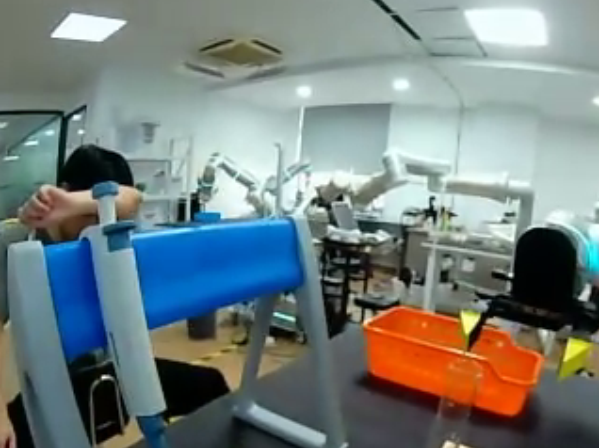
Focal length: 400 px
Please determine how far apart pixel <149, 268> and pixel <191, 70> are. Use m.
4.83 m.
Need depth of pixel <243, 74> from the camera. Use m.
4.97 m.
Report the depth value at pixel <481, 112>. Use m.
4.95 m.
